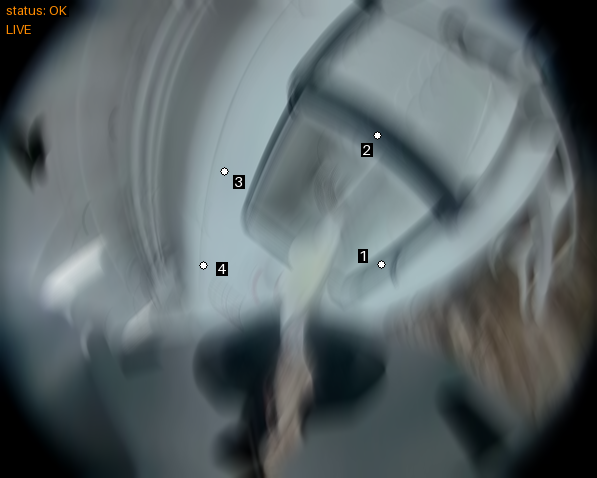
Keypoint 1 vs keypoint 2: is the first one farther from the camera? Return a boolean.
True
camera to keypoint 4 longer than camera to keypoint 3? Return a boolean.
True
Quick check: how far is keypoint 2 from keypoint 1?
323mm.
